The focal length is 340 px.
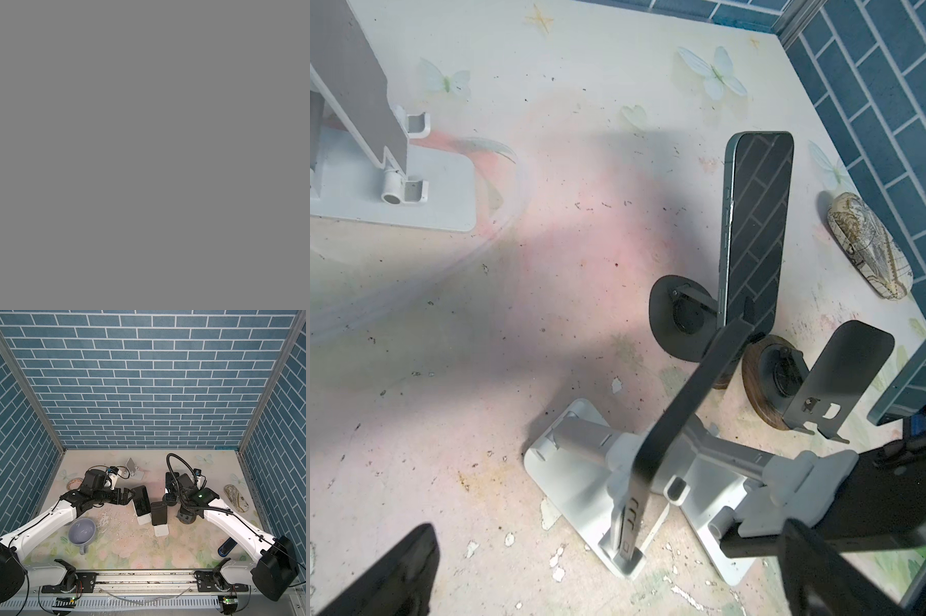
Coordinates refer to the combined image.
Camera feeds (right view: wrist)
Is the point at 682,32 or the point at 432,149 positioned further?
the point at 682,32

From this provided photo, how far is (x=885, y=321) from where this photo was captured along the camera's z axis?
0.51 meters

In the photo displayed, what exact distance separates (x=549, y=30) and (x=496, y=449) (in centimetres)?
40.7

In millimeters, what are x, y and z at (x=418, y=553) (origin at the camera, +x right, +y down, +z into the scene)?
(-48, 55, 76)

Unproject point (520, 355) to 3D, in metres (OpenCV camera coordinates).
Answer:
(-0.075, 0.036, 0.260)

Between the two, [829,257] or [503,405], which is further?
[829,257]

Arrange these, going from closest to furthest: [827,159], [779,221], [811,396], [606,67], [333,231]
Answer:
[333,231], [779,221], [811,396], [606,67], [827,159]

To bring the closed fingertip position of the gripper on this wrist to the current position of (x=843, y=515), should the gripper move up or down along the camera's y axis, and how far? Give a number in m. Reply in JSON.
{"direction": "down", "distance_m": 0.036}

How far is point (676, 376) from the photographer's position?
31.8 centimetres

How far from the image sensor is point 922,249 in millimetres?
582

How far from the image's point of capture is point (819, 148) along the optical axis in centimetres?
58.5

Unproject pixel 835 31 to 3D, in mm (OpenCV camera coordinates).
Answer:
(359, -425, 627)

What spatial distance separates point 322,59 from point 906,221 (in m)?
0.74

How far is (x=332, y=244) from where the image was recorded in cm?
23.1

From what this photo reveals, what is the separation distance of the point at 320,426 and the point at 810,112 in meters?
0.74

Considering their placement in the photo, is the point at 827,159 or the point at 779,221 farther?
the point at 827,159

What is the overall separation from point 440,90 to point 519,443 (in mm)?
288

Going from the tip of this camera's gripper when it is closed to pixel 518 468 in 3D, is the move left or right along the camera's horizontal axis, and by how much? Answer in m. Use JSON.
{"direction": "left", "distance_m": 0.066}

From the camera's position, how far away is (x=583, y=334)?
29.1 centimetres

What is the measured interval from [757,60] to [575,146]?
413mm

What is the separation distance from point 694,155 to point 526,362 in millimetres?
320

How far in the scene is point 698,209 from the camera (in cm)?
40.9

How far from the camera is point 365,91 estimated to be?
19.3cm

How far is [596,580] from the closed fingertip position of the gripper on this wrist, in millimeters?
185

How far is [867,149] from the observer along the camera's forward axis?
0.62 meters

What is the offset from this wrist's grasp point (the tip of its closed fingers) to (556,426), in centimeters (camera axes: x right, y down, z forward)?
(-3.7, 1.8, 13.8)

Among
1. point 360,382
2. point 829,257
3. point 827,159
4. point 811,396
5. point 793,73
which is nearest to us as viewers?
point 360,382
